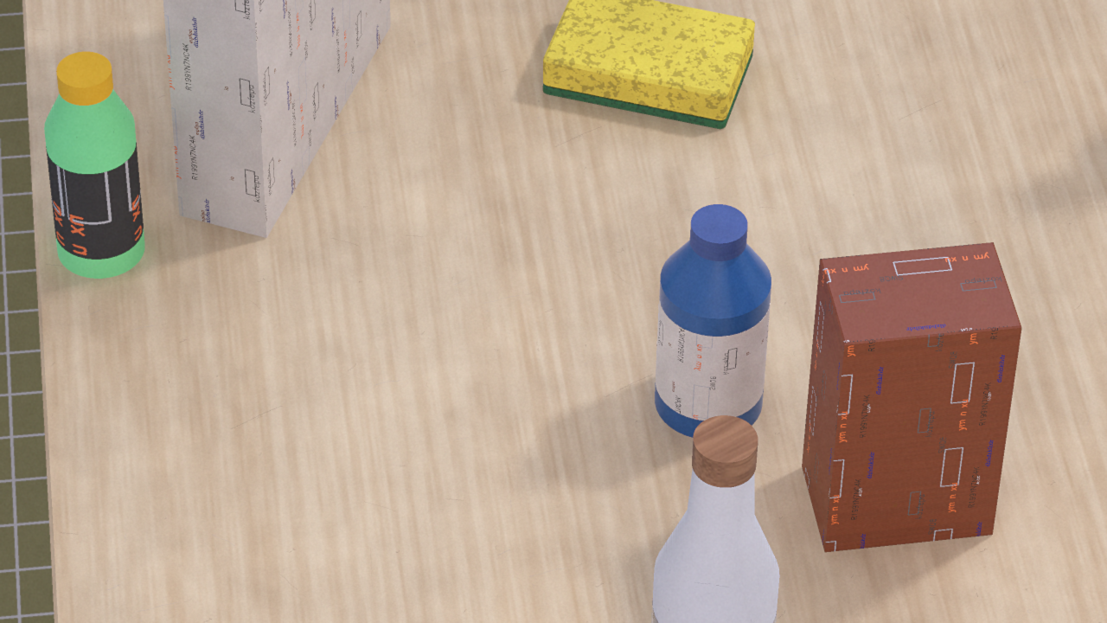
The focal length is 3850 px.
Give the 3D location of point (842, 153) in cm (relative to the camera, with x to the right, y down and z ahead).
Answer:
(17.0, -9.3, 225.5)

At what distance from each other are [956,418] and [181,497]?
416 millimetres

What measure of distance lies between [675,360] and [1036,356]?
219 millimetres

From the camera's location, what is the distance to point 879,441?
1977 mm

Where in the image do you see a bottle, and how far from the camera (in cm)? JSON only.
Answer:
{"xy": [712, 324], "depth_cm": 202.8}

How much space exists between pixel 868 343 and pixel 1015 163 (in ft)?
1.18

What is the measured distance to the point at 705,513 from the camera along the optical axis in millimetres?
1791

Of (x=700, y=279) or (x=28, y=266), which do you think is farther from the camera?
(x=28, y=266)

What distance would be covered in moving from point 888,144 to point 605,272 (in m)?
0.20

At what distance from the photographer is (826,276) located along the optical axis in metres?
1.96

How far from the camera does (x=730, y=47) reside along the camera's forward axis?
7.476ft

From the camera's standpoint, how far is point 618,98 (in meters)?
2.27

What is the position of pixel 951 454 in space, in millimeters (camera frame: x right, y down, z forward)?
(206, 74, 1993)

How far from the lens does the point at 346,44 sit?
2.25 m

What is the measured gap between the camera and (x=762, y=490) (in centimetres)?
206.5

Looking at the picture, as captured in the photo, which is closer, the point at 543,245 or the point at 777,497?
the point at 777,497

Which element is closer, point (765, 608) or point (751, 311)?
point (765, 608)

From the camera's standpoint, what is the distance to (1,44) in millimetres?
3628
